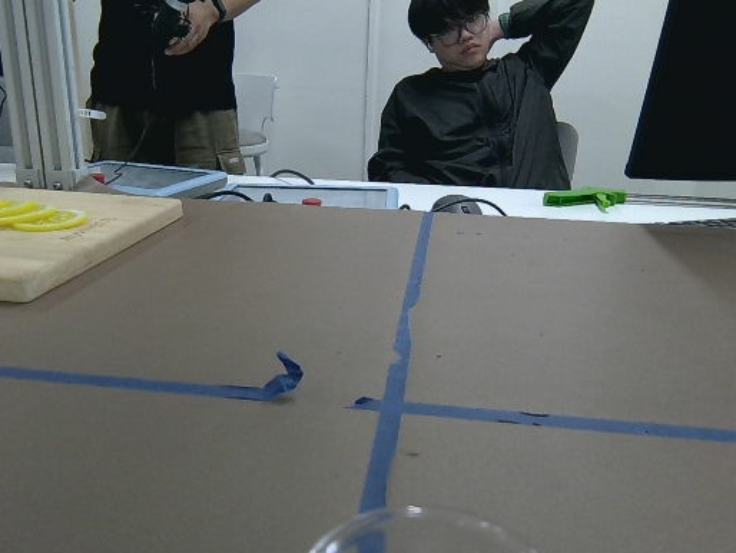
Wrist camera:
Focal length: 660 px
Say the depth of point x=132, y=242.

around 53.7 cm

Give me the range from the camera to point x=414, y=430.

around 29.2 cm

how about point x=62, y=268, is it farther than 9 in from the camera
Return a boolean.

true

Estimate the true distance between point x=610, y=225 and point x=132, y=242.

around 44.6 cm

